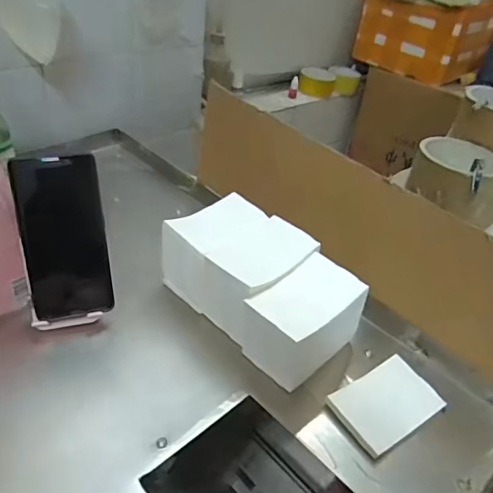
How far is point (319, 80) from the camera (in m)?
1.226
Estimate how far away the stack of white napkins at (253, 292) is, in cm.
50.3
